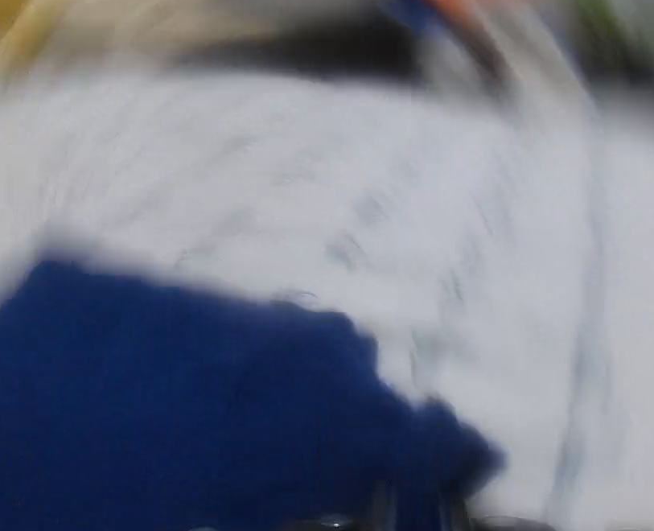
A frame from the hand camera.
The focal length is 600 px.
How far away from the viewer does the surface at (x=497, y=401) sit? [m]

0.217

Give me the range from the camera to the surface at (x=216, y=174). [m]

0.381

Of the two, the surface at (x=146, y=228) and the surface at (x=321, y=84), which is closest to the camera?

surface at (x=146, y=228)

The surface at (x=321, y=84) is how far from the surface at (x=34, y=87)? [m]

0.302

Is the surface at (x=207, y=86) nearer to the camera than the surface at (x=200, y=269), or the other way round?

surface at (x=200, y=269)

The surface at (x=200, y=269) is how far from the surface at (x=497, y=401)? [m]

0.151

